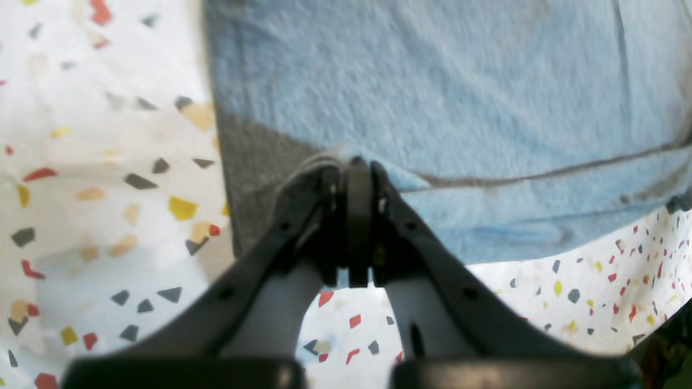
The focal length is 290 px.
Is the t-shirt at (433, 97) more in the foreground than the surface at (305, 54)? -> nope
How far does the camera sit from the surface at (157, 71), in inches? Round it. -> about 5 in
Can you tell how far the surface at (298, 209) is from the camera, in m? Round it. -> about 0.10 m
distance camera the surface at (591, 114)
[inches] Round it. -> about 10 in
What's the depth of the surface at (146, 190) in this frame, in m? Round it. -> about 0.14 m
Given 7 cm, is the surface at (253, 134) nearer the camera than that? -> nope
